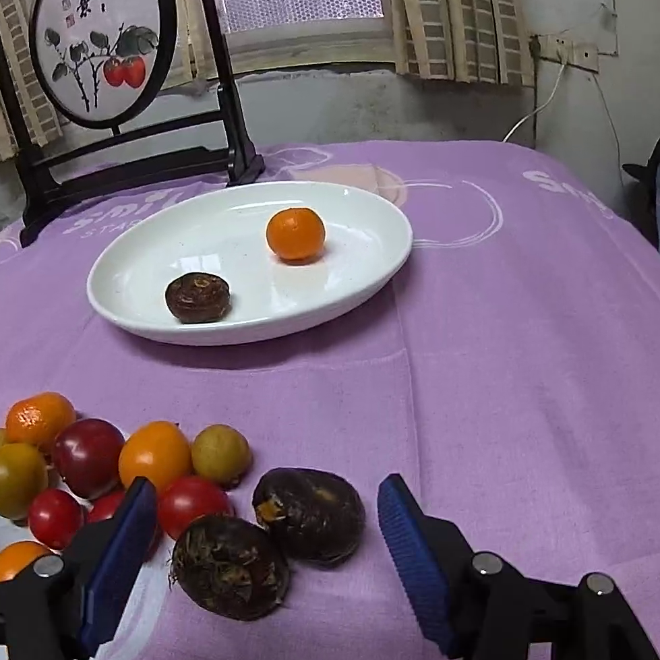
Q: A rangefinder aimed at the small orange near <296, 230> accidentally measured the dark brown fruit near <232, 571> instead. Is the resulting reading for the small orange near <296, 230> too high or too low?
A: too low
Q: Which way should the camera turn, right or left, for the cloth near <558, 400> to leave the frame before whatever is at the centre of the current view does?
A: left
